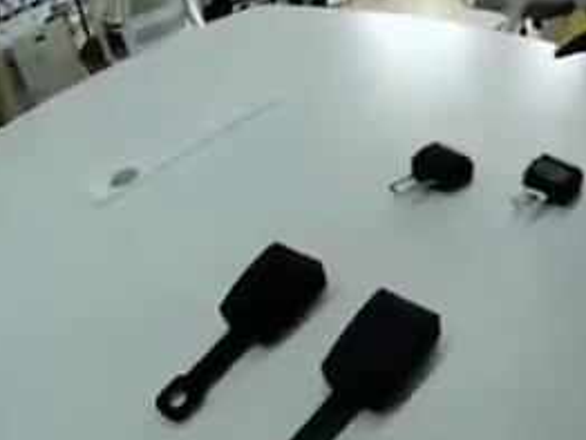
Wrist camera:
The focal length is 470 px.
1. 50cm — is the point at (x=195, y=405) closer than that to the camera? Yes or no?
Yes
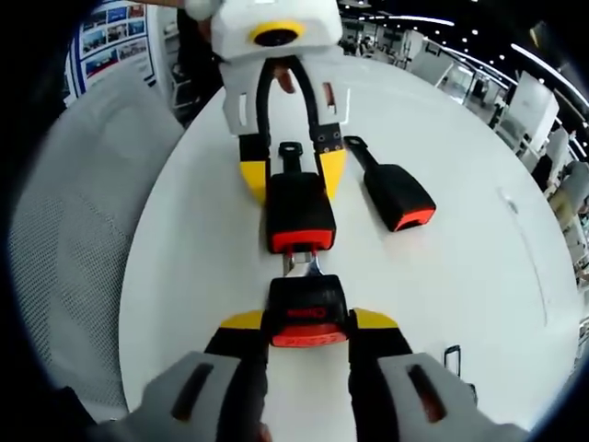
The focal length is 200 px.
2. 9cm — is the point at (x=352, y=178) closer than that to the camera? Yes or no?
No
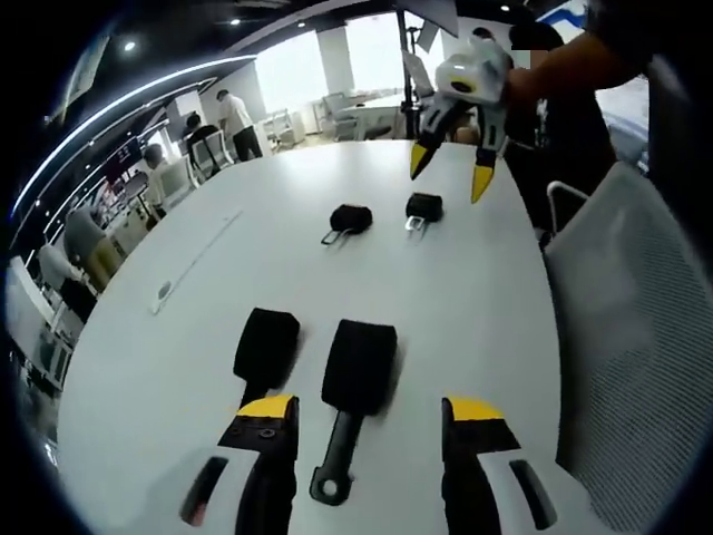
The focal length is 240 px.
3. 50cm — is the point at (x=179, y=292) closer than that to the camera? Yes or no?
Yes
